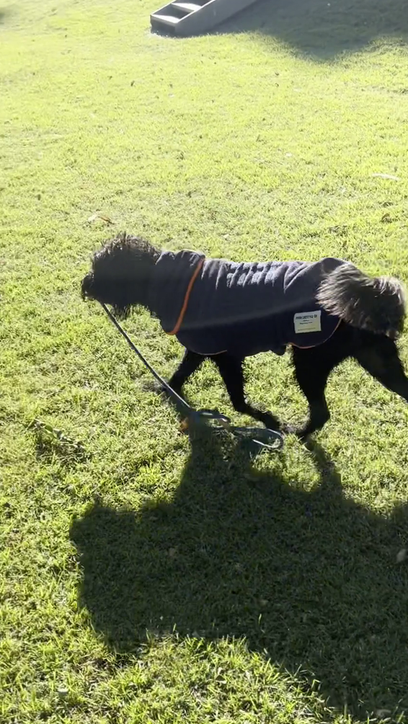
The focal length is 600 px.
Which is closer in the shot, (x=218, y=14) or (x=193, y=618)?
(x=193, y=618)

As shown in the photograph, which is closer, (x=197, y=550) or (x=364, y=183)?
(x=197, y=550)

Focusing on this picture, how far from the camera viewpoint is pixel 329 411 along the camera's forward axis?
348 centimetres

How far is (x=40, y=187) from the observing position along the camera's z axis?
6694 mm

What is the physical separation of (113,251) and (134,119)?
19.6 feet

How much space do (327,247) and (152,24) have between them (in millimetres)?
10733

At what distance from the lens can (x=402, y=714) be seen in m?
2.17

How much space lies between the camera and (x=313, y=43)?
425 inches

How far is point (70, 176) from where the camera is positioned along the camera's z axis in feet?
22.6

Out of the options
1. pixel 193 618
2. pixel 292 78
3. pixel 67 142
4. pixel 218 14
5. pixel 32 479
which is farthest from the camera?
pixel 218 14

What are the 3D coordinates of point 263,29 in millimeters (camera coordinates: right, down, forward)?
(1183, -6623, 11989)

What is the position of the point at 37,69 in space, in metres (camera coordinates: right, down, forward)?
(-3.11, -5.49, 11.27)

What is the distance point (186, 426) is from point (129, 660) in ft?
4.55

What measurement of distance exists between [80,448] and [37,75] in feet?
31.7

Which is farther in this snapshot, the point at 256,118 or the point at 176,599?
the point at 256,118

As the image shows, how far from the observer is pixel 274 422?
11.4ft

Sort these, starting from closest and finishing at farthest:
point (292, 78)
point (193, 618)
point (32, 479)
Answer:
1. point (193, 618)
2. point (32, 479)
3. point (292, 78)

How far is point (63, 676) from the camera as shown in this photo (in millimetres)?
2355

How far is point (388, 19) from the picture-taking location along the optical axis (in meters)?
10.8

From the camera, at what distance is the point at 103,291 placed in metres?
3.19

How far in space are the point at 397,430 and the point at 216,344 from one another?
1.21 meters

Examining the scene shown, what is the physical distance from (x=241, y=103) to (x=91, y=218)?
384 centimetres

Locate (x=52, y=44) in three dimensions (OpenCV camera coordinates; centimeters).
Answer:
(-330, -693, 1312)
